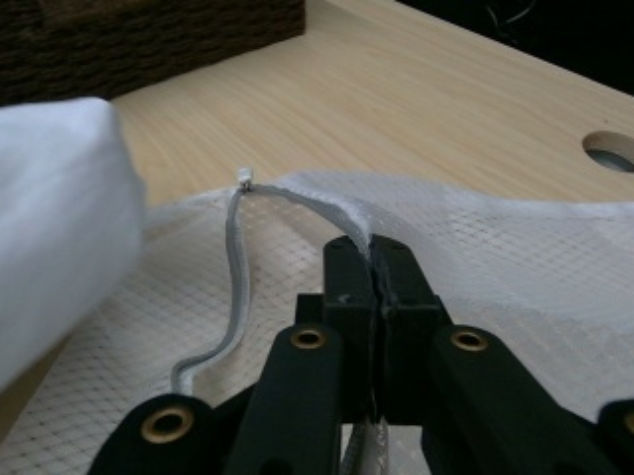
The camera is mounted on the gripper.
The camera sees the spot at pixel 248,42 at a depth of 0.411 m.
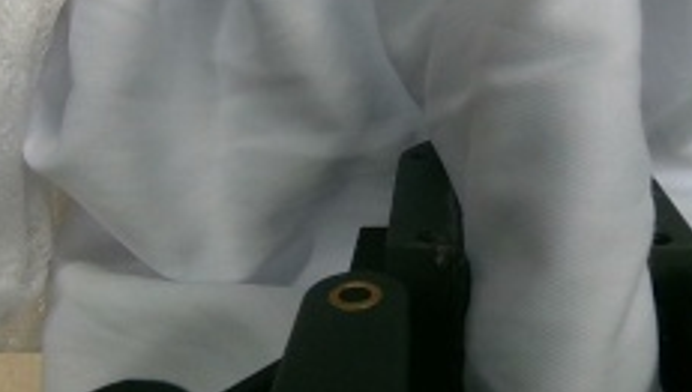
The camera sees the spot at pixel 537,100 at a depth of 0.070 m.
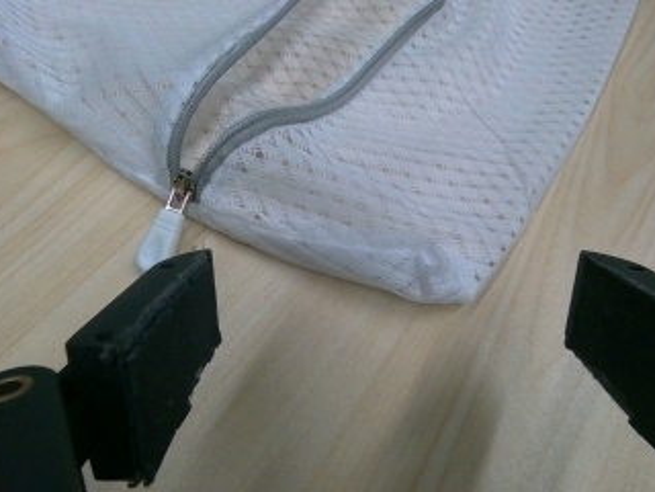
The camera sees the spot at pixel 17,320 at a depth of 0.125 m.
